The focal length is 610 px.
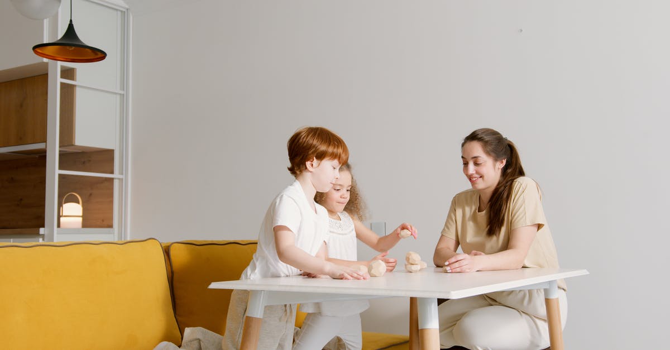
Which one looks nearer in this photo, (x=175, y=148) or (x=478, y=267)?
(x=478, y=267)

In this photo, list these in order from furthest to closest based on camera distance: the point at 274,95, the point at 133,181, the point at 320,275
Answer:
1. the point at 133,181
2. the point at 274,95
3. the point at 320,275

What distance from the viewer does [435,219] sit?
131 inches

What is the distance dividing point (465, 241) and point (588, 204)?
3.08ft

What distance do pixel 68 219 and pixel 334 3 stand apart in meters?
2.55

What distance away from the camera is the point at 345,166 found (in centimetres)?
259

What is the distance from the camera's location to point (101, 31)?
4703 mm

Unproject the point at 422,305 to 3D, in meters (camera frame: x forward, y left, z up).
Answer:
(1.32, -0.19, -0.28)

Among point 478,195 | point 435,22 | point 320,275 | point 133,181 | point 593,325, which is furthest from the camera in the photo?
point 133,181

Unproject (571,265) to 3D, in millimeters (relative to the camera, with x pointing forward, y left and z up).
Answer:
(2918, -1138, -435)

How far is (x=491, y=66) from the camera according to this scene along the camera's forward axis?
3209 millimetres

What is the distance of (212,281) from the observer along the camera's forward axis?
8.18 ft

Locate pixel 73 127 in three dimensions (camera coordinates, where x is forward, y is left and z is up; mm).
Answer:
(4438, 1914, 347)

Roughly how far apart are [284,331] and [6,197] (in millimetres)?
4366

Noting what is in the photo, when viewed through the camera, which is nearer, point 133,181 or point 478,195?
point 478,195

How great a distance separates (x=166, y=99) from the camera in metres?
4.67

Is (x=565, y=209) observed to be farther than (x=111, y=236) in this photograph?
No

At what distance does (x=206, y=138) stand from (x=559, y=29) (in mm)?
2531

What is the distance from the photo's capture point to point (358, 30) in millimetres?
3721

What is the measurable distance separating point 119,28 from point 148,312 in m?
3.32

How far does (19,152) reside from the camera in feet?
16.2

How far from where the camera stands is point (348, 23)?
12.4 ft

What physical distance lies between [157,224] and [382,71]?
2.19 metres
